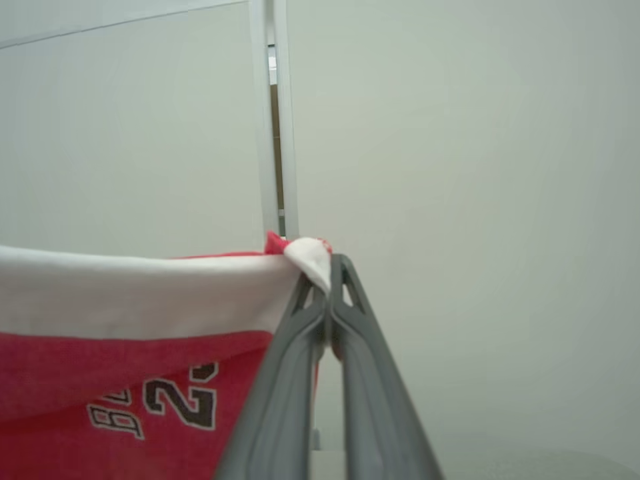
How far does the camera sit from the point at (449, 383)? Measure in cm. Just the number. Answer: 74.8
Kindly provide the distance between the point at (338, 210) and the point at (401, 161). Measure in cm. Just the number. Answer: 17.8
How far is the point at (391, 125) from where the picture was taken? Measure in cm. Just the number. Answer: 73.7
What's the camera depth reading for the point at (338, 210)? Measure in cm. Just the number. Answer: 76.0
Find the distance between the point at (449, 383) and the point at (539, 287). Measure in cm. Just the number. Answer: 29.1
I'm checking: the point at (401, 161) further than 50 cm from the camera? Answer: Yes
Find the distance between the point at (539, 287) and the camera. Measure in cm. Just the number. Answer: 72.0
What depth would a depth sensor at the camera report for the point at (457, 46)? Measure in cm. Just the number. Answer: 71.1
